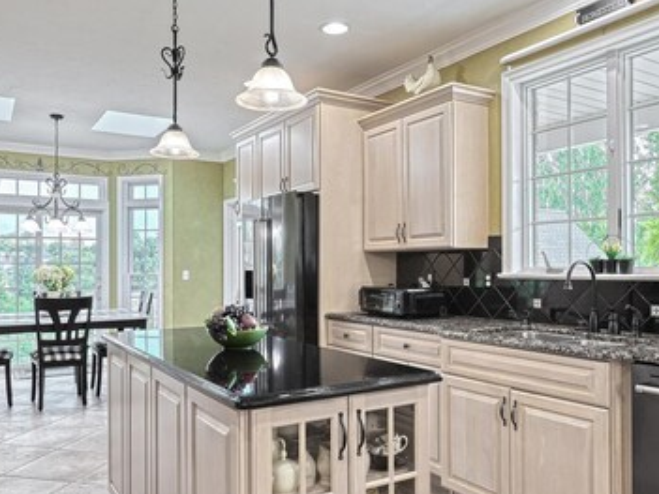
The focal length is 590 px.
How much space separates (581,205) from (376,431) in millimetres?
2235

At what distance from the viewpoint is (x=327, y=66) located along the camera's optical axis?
4.59m

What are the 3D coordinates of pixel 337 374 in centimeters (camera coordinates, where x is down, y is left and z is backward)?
(40, -2, -184)

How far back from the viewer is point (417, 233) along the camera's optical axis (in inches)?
154

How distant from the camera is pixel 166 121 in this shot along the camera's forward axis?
635cm

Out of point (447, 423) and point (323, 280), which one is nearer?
point (447, 423)

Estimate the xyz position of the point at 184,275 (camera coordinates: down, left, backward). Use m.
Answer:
(0.37, 1.87, -7.52)

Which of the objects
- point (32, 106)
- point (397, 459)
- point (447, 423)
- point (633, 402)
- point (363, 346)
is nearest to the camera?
point (397, 459)

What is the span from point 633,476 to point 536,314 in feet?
4.23

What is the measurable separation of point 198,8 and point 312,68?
1301mm

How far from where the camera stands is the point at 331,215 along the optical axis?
423 centimetres

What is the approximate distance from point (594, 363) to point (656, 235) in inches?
40.5

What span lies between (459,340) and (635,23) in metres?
1.85

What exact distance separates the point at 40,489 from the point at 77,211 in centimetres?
387

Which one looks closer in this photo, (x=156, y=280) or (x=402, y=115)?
(x=402, y=115)

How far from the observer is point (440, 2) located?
3.49 meters

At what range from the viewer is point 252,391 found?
1.58 metres

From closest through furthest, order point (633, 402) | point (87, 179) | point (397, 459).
point (397, 459), point (633, 402), point (87, 179)

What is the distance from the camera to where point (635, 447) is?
7.50 feet

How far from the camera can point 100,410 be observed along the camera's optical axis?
199 inches

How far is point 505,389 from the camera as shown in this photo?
108 inches

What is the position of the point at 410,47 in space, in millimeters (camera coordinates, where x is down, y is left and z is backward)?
(-1403, -567, -4196)

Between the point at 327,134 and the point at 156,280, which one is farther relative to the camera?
the point at 156,280
